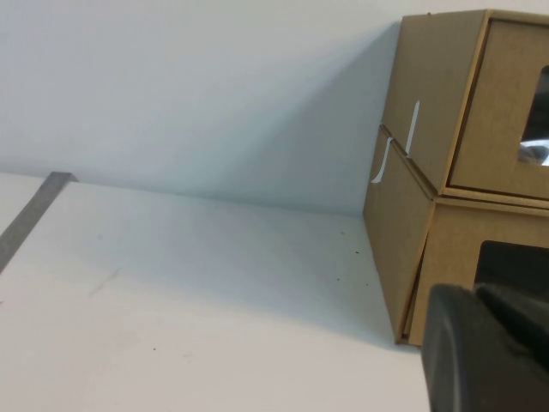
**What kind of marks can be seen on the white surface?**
Faint smudges and small dark specks

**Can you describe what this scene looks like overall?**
A mostly empty white surface meets a plain pale wall, with a grey strip running along the left. On the right stand brown, box-like panels stacked one above the other, with dark openings or patches on their fronts. A dark, blurry object pokes into the lower right corner.

**Using depth, how far is the surface at <481, 371> from the surface at <266, 190> (cm)?**
Measured in 3D, the distance from the surface at <481, 371> to the surface at <266, 190> is 68.8 cm.

**Quick check: how far is the grey strip at pixel <30, 215> from the surface at <337, 140> (cm)?**
Straight-line distance, the grey strip at pixel <30, 215> to the surface at <337, 140>: 41.4 cm.

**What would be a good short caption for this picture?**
Brown boxes beside a bare white surface

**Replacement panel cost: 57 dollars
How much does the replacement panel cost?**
The replacement panel costs 57 dollars.

